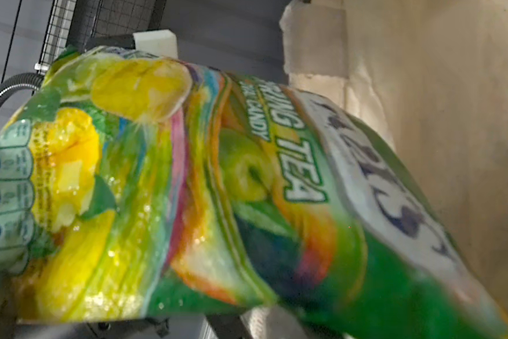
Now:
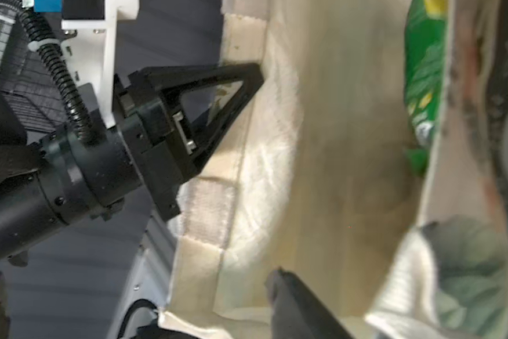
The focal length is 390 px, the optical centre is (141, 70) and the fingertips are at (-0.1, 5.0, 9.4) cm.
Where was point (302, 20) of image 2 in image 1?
[391, 66]
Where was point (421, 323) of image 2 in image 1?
out of view
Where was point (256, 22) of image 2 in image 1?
[331, 80]
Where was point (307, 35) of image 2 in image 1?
[400, 83]
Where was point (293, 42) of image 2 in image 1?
[382, 96]
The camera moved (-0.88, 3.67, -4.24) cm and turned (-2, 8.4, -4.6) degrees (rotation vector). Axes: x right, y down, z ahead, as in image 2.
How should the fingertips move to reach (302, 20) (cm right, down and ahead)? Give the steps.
Same point in image 1: (391, 66)
Lens distortion: small
With the camera's turn undone = (391, 66) rotated by (2, -8.4, 4.6) degrees = (317, 70)
Shift in y = 70 - 20 = 50 px
Pixels from centre = 70 - 70 = 0 px
Depth = (focal length * move down - pixels from centre * move ahead) / shift = (390 * 3.67 - 0 * (-4.24)) / 50 = (1431.3 - 0) / 50 = 1431.3 / 50 = 28.6 cm
Right of the camera ≈ 11.8 cm
Down from the camera ≈ -3.5 cm
From the fingertips = (right, down, depth) - fingertips = (11.8, -3.5, 28.6) - (-0.1, 5.0, 9.4) = (11.9, -8.5, 19.2) cm
If I closed now, would that point be between the fingertips? no
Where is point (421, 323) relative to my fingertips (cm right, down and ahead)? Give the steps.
Same point in image 1: out of view, so can't triangulate
Depth ≈ 14.0 cm
Right of the camera ≈ 10.1 cm
Down from the camera ≈ 8.5 cm
From the fingertips = (right, down, depth) - fingertips = (10.1, 8.5, 14.0) - (-0.1, 5.0, 9.4) = (10.2, 3.5, 4.6) cm
If I closed now, would that point be between the fingertips? no
